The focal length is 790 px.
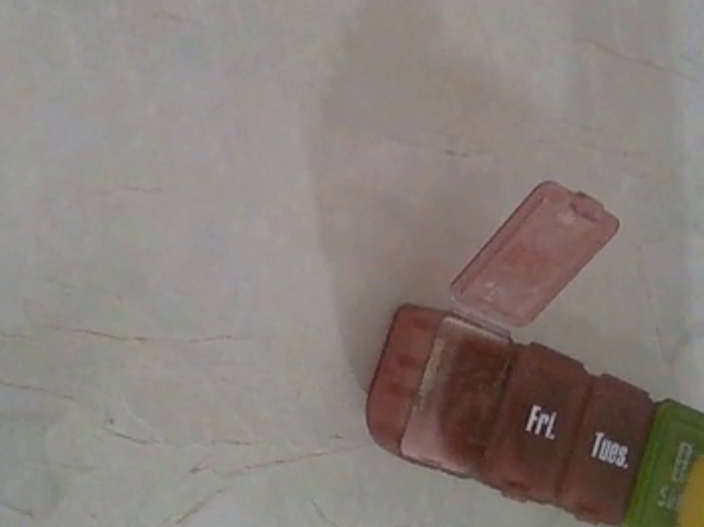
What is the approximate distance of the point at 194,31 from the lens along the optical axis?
183mm

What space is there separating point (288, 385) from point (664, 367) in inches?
5.60

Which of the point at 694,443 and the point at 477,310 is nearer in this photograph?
the point at 477,310

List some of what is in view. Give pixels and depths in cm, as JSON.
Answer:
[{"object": "end dark red lid", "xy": [538, 250], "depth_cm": 19.7}, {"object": "pill organizer", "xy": [532, 425], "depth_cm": 21.7}]

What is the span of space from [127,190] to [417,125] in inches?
3.28

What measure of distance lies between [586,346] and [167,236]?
14.2 centimetres

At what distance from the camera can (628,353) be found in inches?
10.58

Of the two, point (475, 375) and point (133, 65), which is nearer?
point (133, 65)

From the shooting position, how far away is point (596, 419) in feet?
0.750

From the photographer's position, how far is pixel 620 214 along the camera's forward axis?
0.263 metres

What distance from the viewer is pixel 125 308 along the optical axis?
18.0 cm

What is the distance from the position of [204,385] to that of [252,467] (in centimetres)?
2.6

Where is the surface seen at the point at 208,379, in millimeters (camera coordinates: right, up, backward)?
(-35, -28, -192)

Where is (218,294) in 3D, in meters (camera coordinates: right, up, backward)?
(-0.033, -0.007, -0.192)

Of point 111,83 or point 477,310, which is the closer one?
point 111,83

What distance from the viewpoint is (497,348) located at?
8.30 inches

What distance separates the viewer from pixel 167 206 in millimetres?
183

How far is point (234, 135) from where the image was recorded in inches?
7.49
